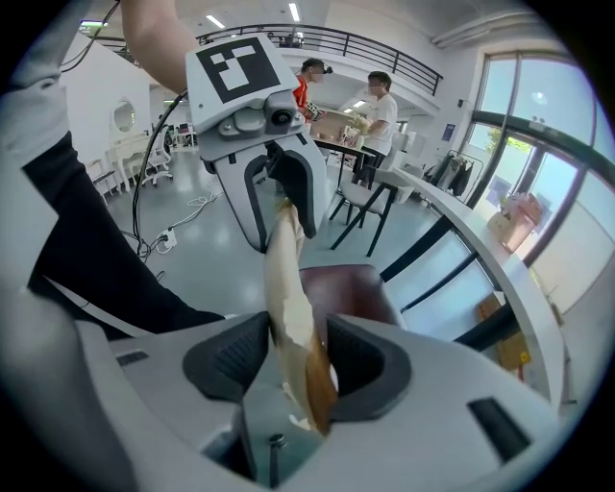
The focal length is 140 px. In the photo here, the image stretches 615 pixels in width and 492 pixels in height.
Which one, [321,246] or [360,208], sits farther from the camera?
[321,246]

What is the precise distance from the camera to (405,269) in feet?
3.912

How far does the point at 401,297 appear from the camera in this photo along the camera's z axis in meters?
0.969

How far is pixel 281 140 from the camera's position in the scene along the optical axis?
0.123 metres

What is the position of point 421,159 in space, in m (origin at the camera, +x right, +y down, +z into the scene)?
(3.393, -2.411, 2.977)

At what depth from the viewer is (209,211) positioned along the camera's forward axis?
134.9cm

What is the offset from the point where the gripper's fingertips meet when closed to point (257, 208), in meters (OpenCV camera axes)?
(-0.031, -0.086, 0.018)

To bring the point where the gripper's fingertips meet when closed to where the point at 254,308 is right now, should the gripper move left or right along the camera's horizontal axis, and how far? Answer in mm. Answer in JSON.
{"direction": "left", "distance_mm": 260}

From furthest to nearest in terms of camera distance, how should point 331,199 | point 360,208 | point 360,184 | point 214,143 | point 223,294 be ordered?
point 331,199
point 360,184
point 360,208
point 223,294
point 214,143

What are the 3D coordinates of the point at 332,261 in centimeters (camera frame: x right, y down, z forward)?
(26.0, 13.5, 114.9)

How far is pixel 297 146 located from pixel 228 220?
1.353 m

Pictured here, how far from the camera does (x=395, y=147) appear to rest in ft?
11.827

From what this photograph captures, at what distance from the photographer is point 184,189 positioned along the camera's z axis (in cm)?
163.4

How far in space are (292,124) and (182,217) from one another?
1.637 metres

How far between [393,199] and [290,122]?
3.276 feet

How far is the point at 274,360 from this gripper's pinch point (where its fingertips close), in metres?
0.750

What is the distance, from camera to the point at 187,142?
4.521 metres

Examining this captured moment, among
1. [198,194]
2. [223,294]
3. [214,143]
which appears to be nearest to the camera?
[214,143]

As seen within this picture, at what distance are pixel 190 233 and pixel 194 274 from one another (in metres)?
0.466

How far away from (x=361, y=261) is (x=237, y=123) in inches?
50.23

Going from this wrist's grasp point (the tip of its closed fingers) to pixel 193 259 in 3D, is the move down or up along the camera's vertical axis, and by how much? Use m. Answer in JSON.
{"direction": "down", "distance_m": 0.055}

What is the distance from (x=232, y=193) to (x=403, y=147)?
5.459 meters

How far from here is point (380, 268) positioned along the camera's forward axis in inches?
46.19

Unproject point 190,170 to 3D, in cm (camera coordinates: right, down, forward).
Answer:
(-207.9, -142.8, 219.4)

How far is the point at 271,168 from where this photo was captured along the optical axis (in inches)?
6.29

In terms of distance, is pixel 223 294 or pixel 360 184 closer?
pixel 223 294
